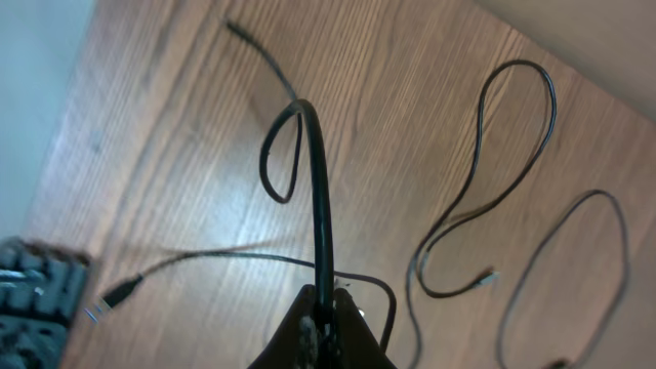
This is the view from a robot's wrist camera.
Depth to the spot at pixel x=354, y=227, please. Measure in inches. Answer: 15.5 in or so.
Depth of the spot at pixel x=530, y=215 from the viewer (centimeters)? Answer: Somewhere near 46.9 cm.
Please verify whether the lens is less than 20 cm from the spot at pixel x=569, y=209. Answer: No.
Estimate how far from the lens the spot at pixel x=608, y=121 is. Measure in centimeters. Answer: Approximately 47.7 cm.
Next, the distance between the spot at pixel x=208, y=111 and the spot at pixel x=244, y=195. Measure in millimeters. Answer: ~92 mm
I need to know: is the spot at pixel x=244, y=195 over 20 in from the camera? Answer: No.
